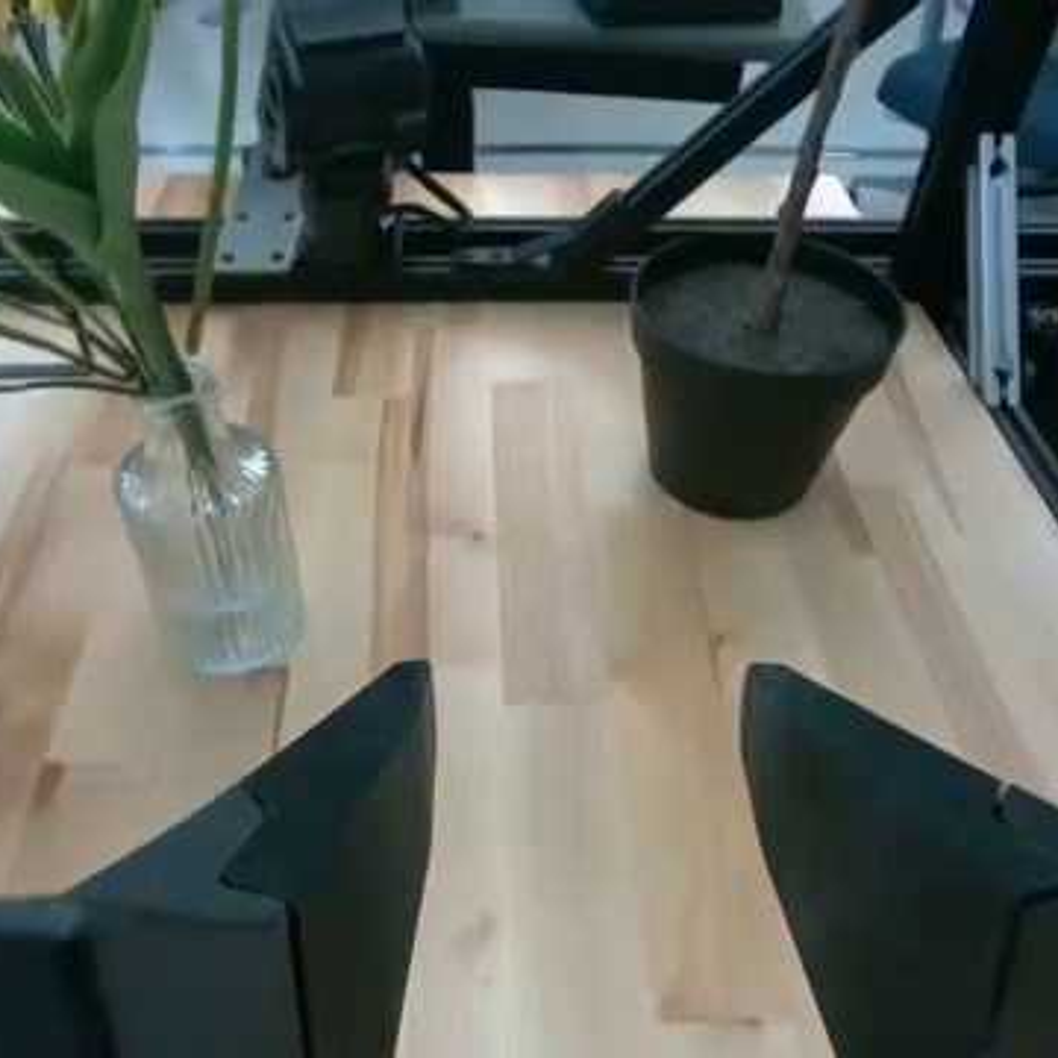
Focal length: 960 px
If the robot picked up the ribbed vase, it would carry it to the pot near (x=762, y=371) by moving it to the right in the frame.
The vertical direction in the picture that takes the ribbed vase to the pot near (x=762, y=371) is up.
